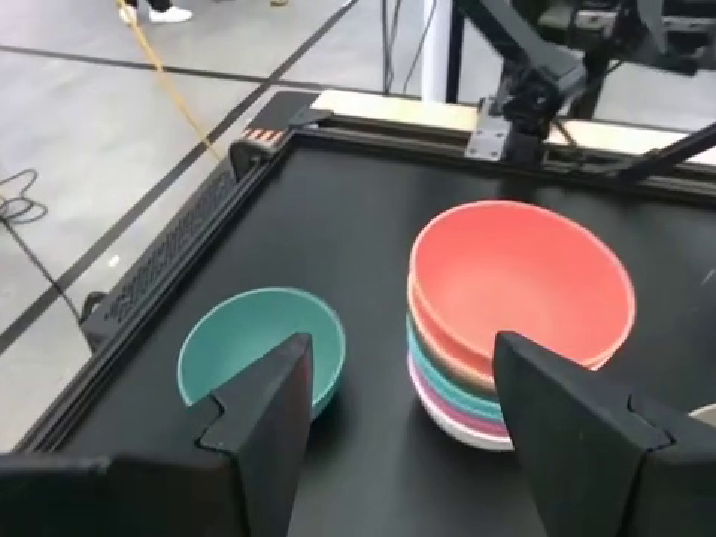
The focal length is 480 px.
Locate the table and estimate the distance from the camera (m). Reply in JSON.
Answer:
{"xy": [396, 466], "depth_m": 0.425}

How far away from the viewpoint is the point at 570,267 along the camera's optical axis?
1.180ft

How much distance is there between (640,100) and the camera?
2506mm

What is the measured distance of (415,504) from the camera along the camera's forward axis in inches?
15.79

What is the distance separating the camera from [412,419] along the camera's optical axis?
45.4cm

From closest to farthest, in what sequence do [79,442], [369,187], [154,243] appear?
1. [79,442]
2. [369,187]
3. [154,243]

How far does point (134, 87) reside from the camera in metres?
2.989

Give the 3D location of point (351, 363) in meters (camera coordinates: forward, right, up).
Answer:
(0.503, -0.007, -0.099)

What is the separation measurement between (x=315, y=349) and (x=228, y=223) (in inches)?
10.84

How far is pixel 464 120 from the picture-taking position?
810 millimetres

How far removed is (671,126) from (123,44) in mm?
3544

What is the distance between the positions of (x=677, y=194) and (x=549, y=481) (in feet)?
2.295

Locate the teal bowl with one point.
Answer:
(263, 346)

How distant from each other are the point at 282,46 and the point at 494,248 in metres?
3.313

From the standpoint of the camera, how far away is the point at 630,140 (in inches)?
28.65

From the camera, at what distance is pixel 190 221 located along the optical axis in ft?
3.641

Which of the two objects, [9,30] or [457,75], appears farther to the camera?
[9,30]

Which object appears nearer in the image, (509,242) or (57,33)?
(509,242)

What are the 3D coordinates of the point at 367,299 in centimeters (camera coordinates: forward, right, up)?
(56.2, 1.1, -3.6)
